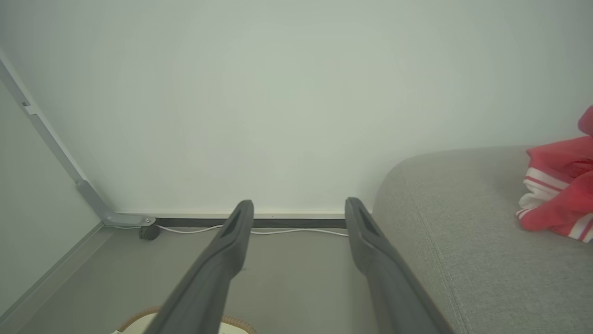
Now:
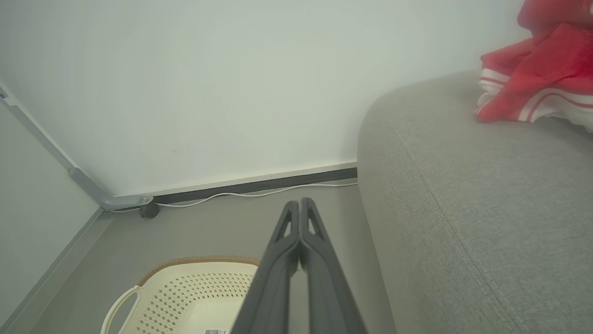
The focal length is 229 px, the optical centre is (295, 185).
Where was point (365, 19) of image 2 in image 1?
[396, 78]
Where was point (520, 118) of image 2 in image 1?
[572, 234]
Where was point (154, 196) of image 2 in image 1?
[157, 218]
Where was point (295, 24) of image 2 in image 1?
[323, 75]
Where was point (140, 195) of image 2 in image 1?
[143, 214]
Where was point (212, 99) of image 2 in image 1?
[229, 135]
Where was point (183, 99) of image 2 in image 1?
[200, 131]
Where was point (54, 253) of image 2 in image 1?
[45, 267]
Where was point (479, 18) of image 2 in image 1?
[517, 90]
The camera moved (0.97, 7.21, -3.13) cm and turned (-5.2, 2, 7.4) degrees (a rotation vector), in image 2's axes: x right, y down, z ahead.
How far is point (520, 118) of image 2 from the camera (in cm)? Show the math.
Match in image 1: (572, 234)
Lens distortion: too large to triangulate
Depth by eye ≈ 25.4 cm
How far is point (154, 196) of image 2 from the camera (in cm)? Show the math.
Match in image 1: (157, 218)
Lens distortion: small
Corrected for the turn = (157, 218) rotated by (5.2, -2, -7.4) degrees = (152, 216)
Shift in y = 216 - 196 = 20 px
Pixels from centre = 216 - 185 = 31 px
Depth = (focal length · move down - pixels from centre · move ahead) / shift = (229 · 7.21 - 31 · (-3.13)) / 20 = (1651.09 - (-97.03)) / 20 = 1748.12 / 20 = 87.4 cm
